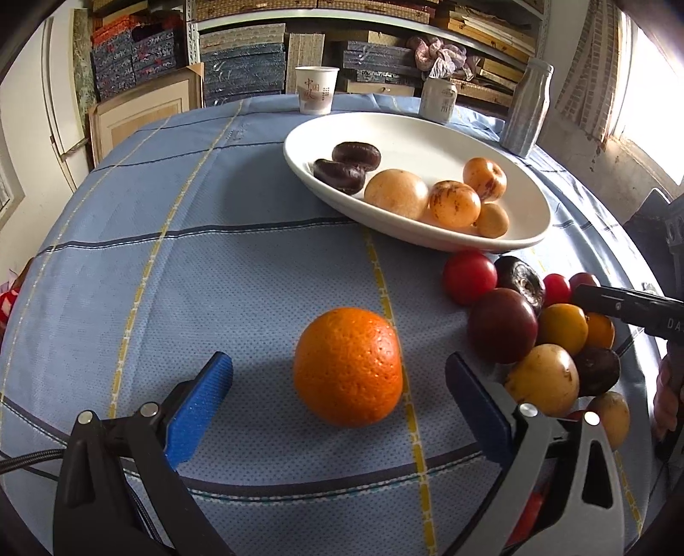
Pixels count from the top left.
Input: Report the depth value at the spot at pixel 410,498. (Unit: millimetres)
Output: Approximately 83 mm
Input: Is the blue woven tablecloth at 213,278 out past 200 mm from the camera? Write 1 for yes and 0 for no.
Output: 0
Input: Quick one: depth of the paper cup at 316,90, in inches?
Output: Approximately 13.2 in
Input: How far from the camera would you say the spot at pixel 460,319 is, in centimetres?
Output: Approximately 14.3 cm
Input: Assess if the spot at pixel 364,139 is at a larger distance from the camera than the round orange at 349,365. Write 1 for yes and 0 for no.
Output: 1
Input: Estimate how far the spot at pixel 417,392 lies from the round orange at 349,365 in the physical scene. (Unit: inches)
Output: Approximately 2.3 in
